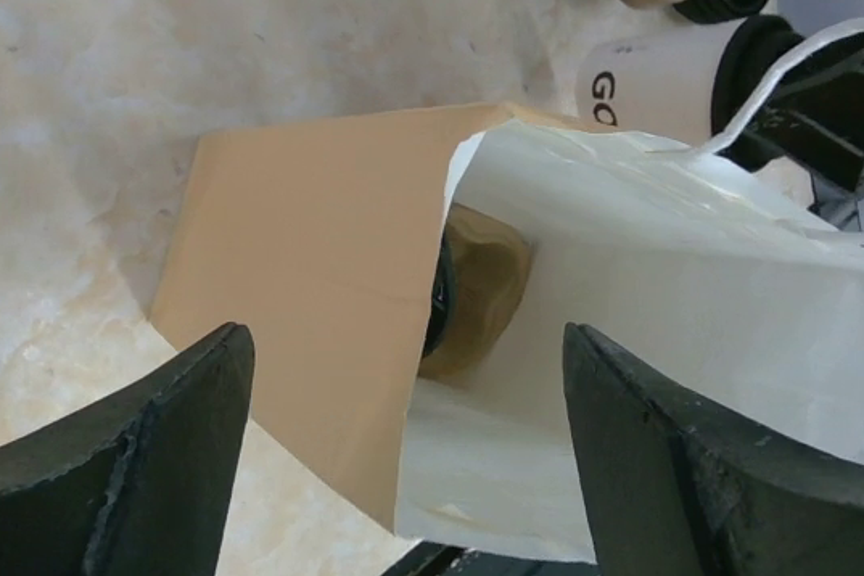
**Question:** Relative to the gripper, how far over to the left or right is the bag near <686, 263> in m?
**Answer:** right 0.142 m

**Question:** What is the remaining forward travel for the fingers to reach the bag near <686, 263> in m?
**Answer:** approx. 0.140 m

